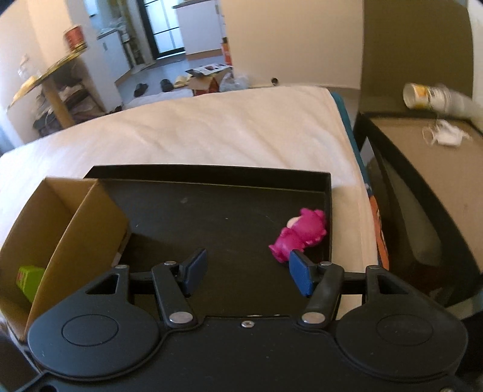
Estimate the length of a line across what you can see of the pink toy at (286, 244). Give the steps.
Actual size ≈ 3.1 cm
Endpoints: (273, 255), (297, 235)
Size in pixels = √((297 − 273)² + (255 − 235)²) = 31 px
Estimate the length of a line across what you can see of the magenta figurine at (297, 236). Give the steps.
Actual size ≈ 6.9 cm
Endpoints: (275, 257), (324, 213)
Size in pixels = √((324 − 275)² + (257 − 213)²) = 66 px
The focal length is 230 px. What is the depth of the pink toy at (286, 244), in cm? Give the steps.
Depth = focal length × actual size / size in pixels = 230 × 3.1 / 31 = 23.0 cm
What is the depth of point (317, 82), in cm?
131.1
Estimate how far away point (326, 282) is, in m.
0.078
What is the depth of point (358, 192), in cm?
25.8
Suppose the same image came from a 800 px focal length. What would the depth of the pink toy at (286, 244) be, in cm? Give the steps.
Depth = focal length × actual size / size in pixels = 800 × 3.1 / 31 = 80.0 cm
